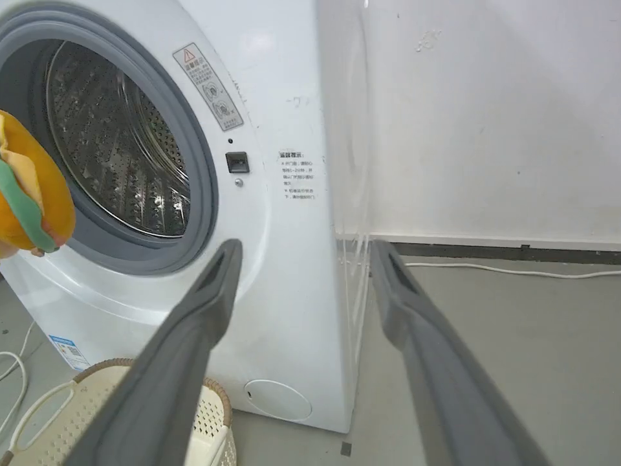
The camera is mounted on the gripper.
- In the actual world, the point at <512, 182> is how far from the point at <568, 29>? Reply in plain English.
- roughly 31.2 centimeters
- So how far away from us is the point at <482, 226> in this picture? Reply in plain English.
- Looks like 82.7 centimeters.
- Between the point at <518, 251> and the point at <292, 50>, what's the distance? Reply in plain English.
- Roughly 81.9 centimeters.
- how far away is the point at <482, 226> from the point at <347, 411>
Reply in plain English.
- ~58.9 centimeters
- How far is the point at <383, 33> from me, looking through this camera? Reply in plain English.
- Close to 66.5 centimeters.
